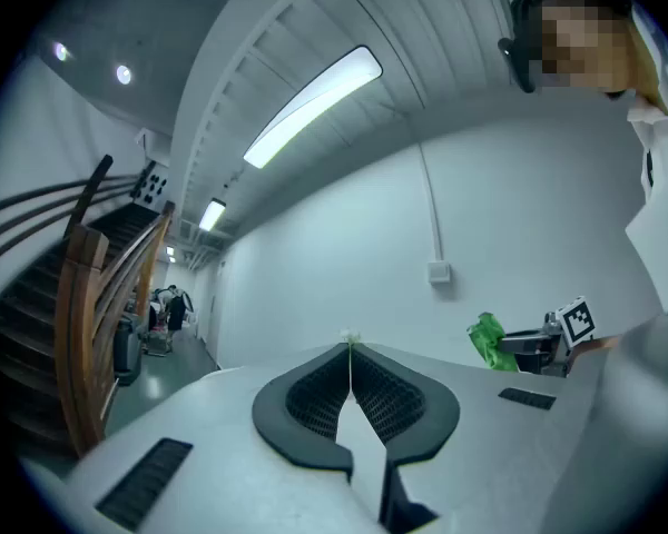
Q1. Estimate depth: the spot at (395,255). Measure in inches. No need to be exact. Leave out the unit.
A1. 32

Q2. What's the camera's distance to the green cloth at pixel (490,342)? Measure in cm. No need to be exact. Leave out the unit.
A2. 23

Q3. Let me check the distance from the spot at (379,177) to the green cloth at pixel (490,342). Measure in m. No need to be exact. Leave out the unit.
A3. 1.07

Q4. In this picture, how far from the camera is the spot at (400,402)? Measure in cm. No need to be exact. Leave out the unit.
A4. 6

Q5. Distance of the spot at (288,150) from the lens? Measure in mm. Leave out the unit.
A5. 1471

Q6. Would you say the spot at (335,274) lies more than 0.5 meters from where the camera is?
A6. yes

